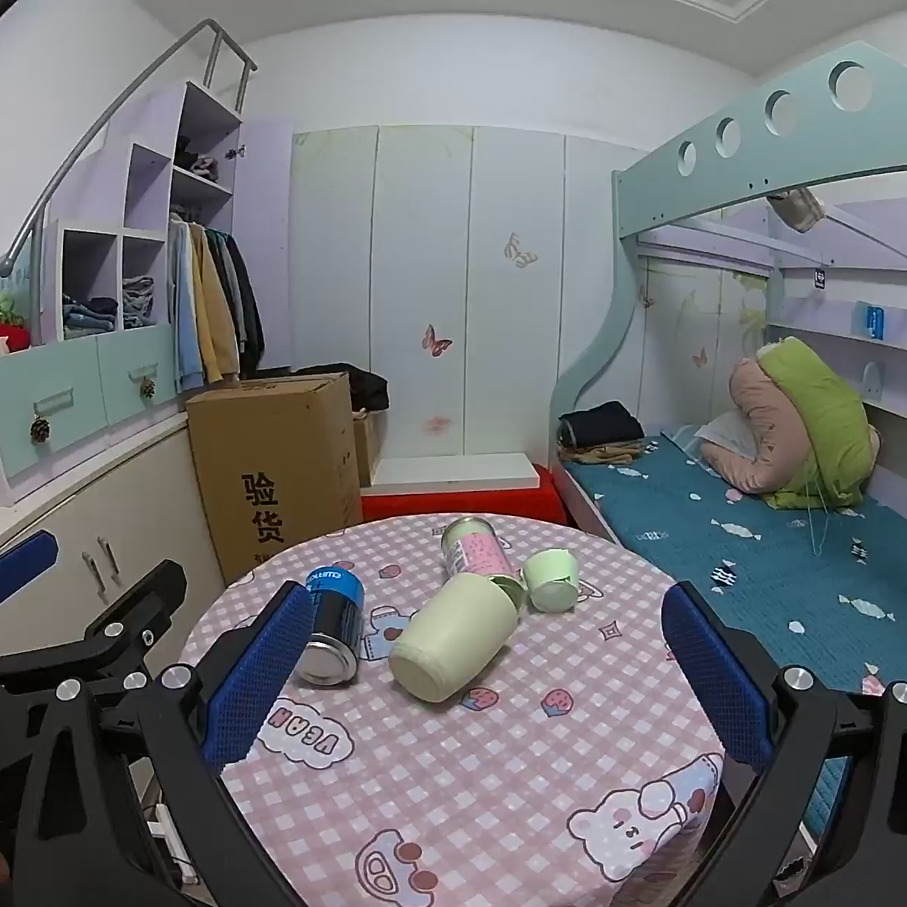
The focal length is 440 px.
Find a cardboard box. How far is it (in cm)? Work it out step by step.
Position in the image: (369, 424)
Endpoints: (369, 411), (369, 486)
Span in the image = 486 - 411 = 75 px
Real span ≈ 28.7 cm
Depth = focal length × real span / span in the image = 440 × 28.7 / 75 = 168.4 cm
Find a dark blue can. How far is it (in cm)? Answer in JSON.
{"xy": [329, 661], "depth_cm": 32.8}
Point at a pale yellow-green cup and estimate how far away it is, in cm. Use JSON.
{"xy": [552, 570], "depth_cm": 44.3}
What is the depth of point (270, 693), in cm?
8.3
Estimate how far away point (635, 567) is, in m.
0.532
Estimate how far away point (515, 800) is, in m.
0.242
